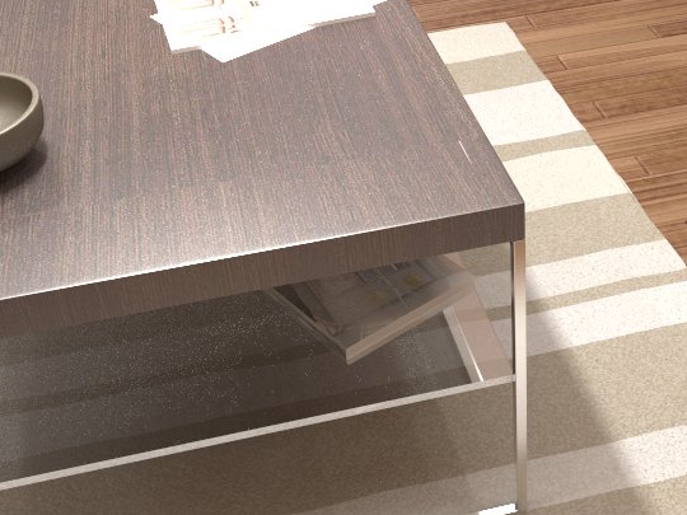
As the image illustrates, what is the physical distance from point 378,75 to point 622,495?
72cm

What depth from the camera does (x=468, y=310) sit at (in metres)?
1.65

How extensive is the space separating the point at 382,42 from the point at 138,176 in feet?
1.54

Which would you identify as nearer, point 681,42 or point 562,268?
point 562,268

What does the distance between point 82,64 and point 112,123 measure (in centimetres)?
21

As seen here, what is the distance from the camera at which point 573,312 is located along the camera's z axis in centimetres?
203

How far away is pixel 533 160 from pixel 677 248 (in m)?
0.41

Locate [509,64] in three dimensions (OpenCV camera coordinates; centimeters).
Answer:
(42, -49, 281)

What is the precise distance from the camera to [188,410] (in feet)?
5.06

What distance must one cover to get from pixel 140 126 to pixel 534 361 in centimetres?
79

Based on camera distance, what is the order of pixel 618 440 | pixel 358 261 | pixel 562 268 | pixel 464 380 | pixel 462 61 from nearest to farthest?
pixel 358 261 < pixel 464 380 < pixel 618 440 < pixel 562 268 < pixel 462 61

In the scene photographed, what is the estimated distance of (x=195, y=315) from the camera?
1703mm

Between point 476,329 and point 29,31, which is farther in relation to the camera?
point 29,31

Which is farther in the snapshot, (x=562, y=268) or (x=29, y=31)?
(x=562, y=268)

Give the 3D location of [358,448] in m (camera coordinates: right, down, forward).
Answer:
(0.02, 0.30, 1.82)

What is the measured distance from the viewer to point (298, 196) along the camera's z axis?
4.62 feet

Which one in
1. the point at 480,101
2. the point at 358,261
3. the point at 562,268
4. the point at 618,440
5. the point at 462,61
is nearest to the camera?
the point at 358,261

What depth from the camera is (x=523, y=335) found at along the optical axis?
147 cm

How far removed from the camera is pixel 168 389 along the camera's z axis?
1579mm

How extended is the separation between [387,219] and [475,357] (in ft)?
1.03

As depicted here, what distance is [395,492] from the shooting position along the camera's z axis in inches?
68.2

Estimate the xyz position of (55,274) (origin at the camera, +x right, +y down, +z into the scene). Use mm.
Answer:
(-330, 18, 1324)

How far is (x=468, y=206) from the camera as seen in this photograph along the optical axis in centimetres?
135
